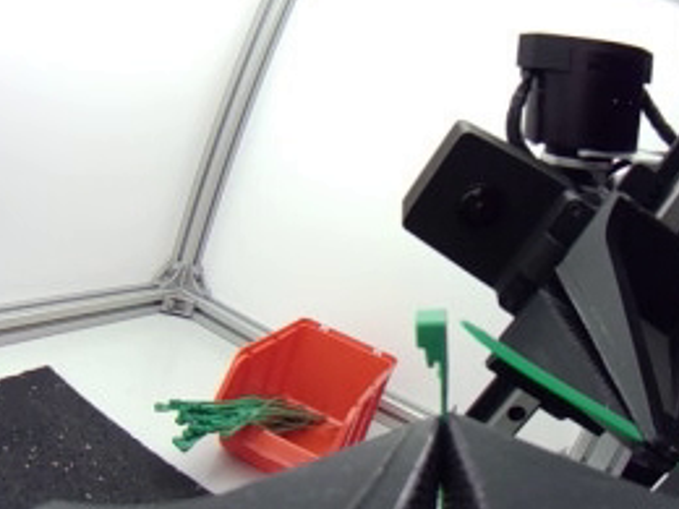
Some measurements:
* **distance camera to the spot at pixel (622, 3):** 710 mm
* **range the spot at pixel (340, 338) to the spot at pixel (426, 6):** 500 mm
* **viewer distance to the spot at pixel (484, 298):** 818 mm
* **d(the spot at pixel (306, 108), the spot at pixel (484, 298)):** 403 mm
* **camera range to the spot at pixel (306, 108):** 916 mm
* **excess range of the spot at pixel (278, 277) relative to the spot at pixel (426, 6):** 126 mm
